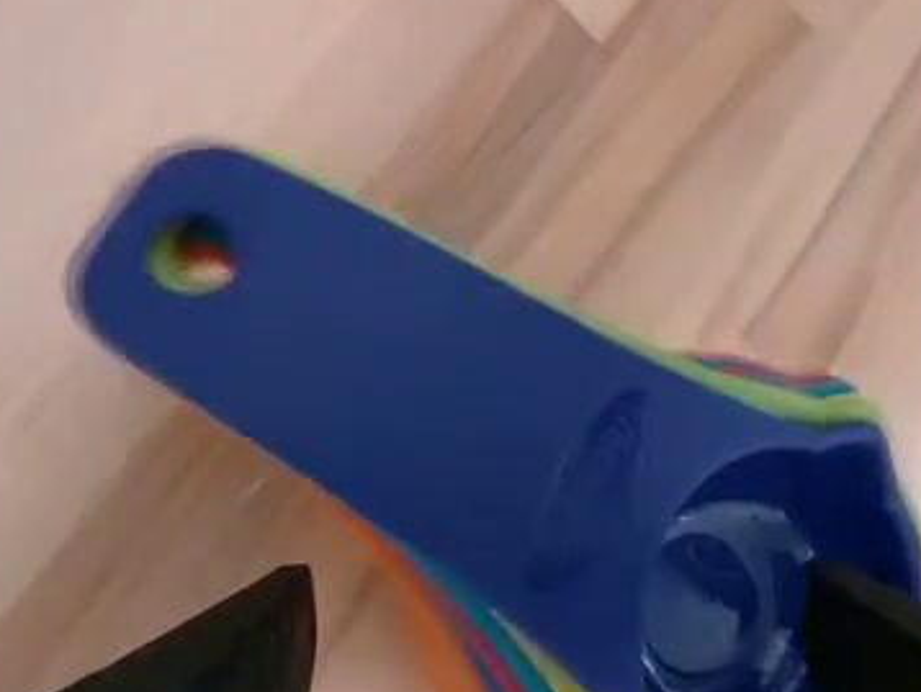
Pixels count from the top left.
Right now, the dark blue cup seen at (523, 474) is 1.9 cm from the gripper tips.
